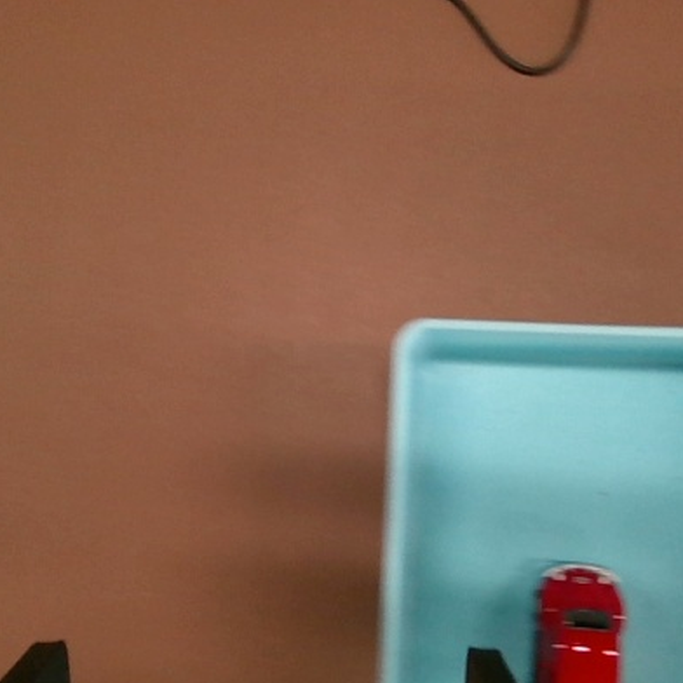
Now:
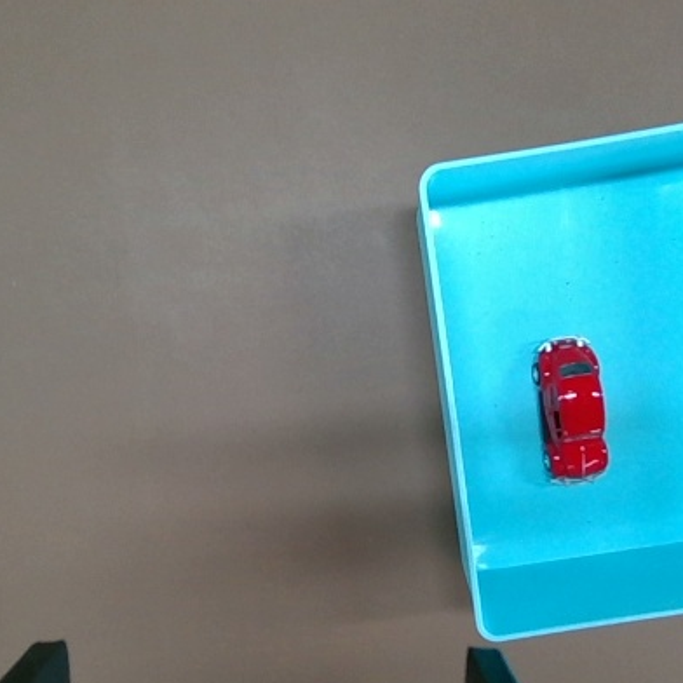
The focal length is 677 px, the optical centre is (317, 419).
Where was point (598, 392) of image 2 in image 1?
[616, 650]
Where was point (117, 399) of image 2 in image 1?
[16, 510]
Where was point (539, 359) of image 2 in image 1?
[545, 587]
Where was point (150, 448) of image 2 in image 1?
[42, 577]
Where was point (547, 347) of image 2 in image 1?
[560, 572]
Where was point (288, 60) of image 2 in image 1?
[296, 146]
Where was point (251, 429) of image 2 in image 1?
[164, 584]
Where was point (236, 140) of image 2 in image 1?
[215, 231]
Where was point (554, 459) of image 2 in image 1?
out of view
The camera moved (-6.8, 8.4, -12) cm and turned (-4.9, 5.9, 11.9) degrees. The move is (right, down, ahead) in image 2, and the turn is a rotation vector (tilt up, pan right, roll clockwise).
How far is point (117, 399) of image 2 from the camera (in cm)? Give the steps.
Match in image 1: (16, 510)
Lens distortion: small
Without the rotation = (16, 510) rotated by (4.9, -5.9, -11.9) degrees = (-46, 525)
Disparity in x = -46 - 117 = -163 px
Pixels from centre = -46 - 317 = -363 px
Depth = (focal length * move right - pixels from centre * move ahead) / disparity = (677 * (-6.8) - (-363) * (-12)) / (-163) = (-4603.6 - 4356) / (-163) = -8959.6 / (-163) = 55.0 cm
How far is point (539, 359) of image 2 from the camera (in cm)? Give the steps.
Match in image 1: (545, 587)
Lens distortion: small
Without the rotation = (545, 587) rotated by (4.9, -5.9, -11.9) degrees = (490, 482)
Disparity in y = 482 - 359 = 123 px
Pixels from centre = 482 - 419 = 63 px
Depth = (focal length * move down - pixels from centre * move ahead) / disparity = (677 * 8.4 - 63 * (-12)) / 123 = (5686.8 - (-756)) / 123 = 6442.8 / 123 = 52.4 cm
